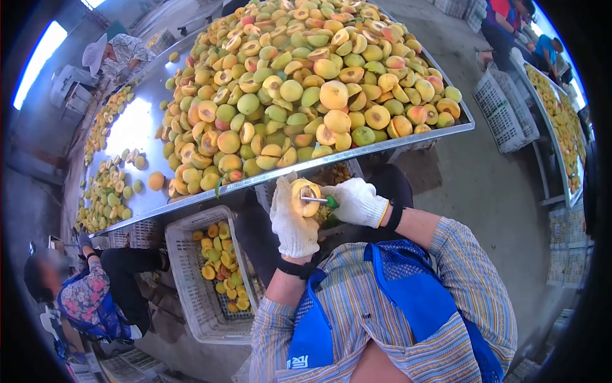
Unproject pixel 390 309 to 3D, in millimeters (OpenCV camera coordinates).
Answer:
(126, 166, 213)

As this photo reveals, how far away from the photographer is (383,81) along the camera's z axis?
1.419 feet

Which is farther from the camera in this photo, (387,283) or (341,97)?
(341,97)

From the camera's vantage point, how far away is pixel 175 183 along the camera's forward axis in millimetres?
518

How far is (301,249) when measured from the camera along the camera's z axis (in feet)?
1.020

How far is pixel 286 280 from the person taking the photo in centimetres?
31.2

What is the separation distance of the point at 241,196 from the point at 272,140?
0.441 m

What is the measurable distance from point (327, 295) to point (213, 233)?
661mm

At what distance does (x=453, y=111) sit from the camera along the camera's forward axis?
43.4 cm

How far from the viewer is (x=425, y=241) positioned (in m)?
0.312

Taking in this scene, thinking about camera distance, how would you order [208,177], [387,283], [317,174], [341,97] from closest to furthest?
[387,283] < [341,97] < [208,177] < [317,174]

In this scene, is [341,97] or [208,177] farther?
[208,177]

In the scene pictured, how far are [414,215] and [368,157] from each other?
59.3 centimetres

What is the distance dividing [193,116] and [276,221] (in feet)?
1.522

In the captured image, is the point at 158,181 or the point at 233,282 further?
the point at 233,282

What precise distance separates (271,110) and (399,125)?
1.131 ft

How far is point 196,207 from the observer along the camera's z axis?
1.008 meters

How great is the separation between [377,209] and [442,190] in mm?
732

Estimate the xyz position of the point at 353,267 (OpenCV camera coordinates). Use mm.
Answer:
(106, 153, 354)

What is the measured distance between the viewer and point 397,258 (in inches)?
11.82

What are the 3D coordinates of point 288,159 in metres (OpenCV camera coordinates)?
(-0.028, -0.075, 0.477)

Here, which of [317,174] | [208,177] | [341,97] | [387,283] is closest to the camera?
[387,283]

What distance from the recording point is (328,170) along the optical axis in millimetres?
783
